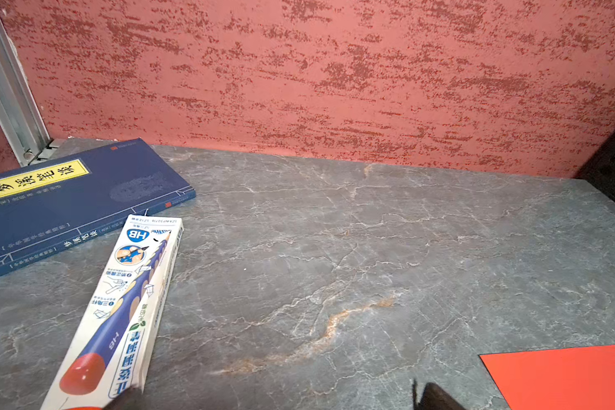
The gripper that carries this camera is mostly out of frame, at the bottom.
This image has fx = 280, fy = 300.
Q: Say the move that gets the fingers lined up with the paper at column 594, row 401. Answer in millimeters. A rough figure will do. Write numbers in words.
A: right by two hundred forty-five millimetres; down by one hundred fourteen millimetres
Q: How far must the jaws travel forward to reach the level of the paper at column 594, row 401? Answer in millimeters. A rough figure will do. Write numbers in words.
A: seventy-nine millimetres
